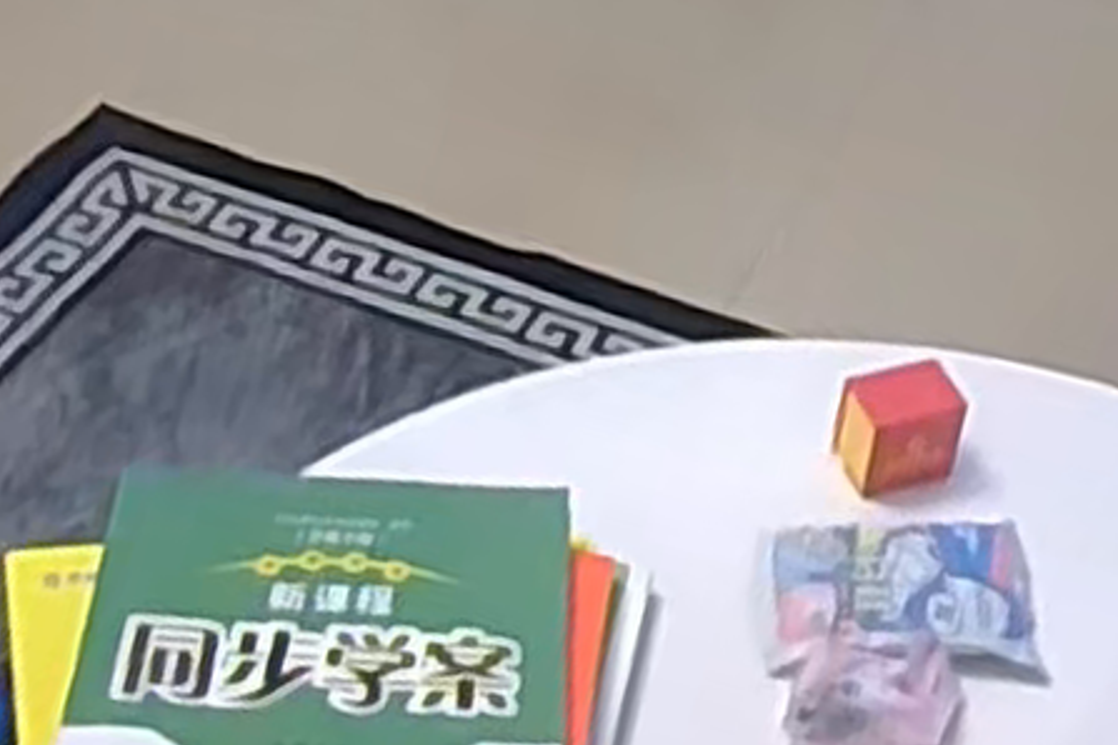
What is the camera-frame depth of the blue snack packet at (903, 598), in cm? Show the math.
Edge pixels: (764, 600), (1033, 600)
Actual size across the view ≈ 12.9 cm
Size in the image = 1033 - 764 = 269 px
Focal length ≈ 1840 px
Distance from the camera = focal length * actual size / size in the image = 1840 * 12.9 / 269 = 88.2 cm
